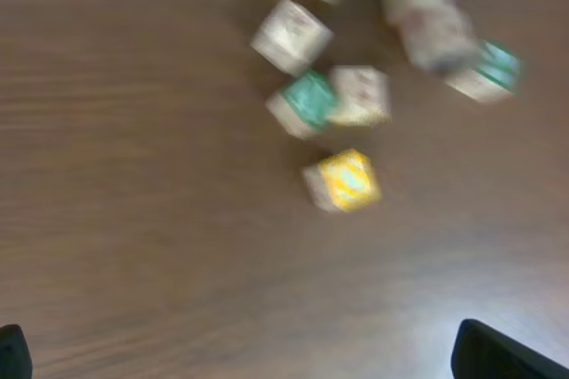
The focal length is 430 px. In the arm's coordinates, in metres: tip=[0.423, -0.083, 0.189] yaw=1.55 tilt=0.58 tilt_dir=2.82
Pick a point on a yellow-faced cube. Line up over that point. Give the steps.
Yellow-faced cube: at (342, 181)
Going straight down, the gripper lands at: (185, 271)
Gap right in the image ≈ 0.099 m
Gap up in the image ≈ 0.060 m
Image right, in the arm's axes = (cos(yaw), sin(yaw)) = (cos(1.55), sin(1.55)) = (0.021, 1.000)
Image up, in the arm's axes = (-sin(yaw), cos(yaw)) = (-1.000, 0.021)
Move = gap right · image right + gap up · image up = 0.099 · (0.021, 1.000) + 0.060 · (-1.000, 0.021) = (-0.058, 0.100) m
Target = tip + move = (0.423, -0.083) + (-0.058, 0.100) = (0.365, 0.017) m
Distance to move = √((-0.058)² + 0.100²) = 0.116 m
Lined up to begin with (within 0.02 m)? 0.116 ≥ 0.02, so no
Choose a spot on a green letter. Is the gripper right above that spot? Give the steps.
Green letter: at (488, 72)
Going straight down, the gripper lands at: (185, 271)
Gap right in the image ≈ 0.217 m
Gap up in the image ≈ 0.146 m
Image right, in the arm's axes = (cos(yaw), sin(yaw)) = (cos(1.55), sin(1.55)) = (0.021, 1.000)
Image up, in the arm's axes = (-sin(yaw), cos(yaw)) = (-1.000, 0.021)
Move = gap right · image right + gap up · image up = 0.217 · (0.021, 1.000) + 0.146 · (-1.000, 0.021) = (-0.141, 0.220) m
Target = tip + move = (0.423, -0.083) + (-0.141, 0.220) = (0.282, 0.137) m
Distance to move = √((-0.141)² + 0.220²) = 0.261 m
Lined up (within 0.02 m)? 0.261 ≥ 0.02, so no
